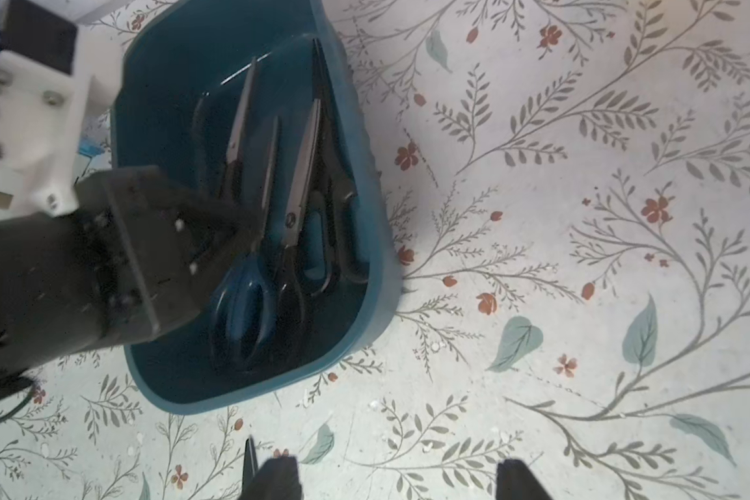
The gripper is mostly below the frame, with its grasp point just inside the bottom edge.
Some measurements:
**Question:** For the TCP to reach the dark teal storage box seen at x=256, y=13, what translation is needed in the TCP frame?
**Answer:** left 101mm / up 82mm / forward 285mm

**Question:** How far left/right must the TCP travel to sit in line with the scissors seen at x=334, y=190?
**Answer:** left 40mm

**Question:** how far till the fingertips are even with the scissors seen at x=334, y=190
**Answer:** 211mm

